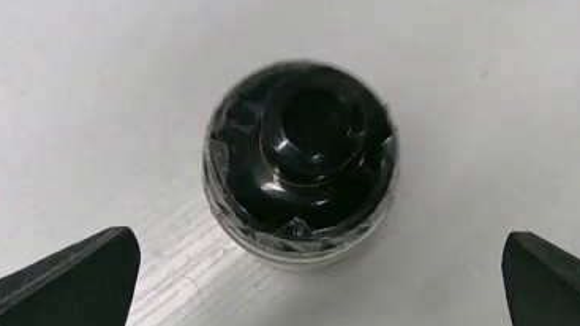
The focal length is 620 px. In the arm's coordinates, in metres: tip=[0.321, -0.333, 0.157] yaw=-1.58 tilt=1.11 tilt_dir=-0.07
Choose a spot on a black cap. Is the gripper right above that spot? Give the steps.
Black cap: at (301, 160)
Going straight down, the gripper lands at: (311, 255)
Error right in the picture: about -0.004 m
Error up in the picture: about 0.022 m
Picture right, in the arm's axes = (cos(yaw), sin(yaw)) = (cos(-1.58), sin(-1.58)) = (-0.009, -1.000)
Picture up, in the arm's axes = (-sin(yaw), cos(yaw)) = (1.000, -0.009)
Move = error right * picture right + error up * picture up = -0.004 * (-0.009, -1.000) + 0.022 * (1.000, -0.009) = (0.022, 0.004) m
New position = tip + move = (0.321, -0.333) + (0.022, 0.004) = (0.343, -0.329) m
Distance to move = sqrt(0.022^2 + 0.004^2) = 0.022 m
Lined up (within 0.02 m)? 0.022 >= 0.02, so no
